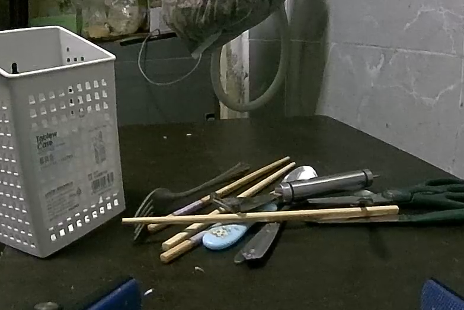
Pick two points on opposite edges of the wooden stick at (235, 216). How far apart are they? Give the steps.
Physical size ≈ 24.4 cm
Edges: (123, 221), (398, 210)
Apparent size = √((398 − 123)² + (221 − 210)²) = 275 px
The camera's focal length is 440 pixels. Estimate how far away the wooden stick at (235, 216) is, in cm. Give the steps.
Depth = focal length × physical size / apparent size = 440 × 24.4 / 275 = 39.0 cm
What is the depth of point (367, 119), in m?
0.72
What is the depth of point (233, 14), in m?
0.73
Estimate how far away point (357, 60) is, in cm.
72.7
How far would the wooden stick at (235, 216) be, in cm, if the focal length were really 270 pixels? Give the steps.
Depth = focal length × physical size / apparent size = 270 × 24.4 / 275 = 24.0 cm
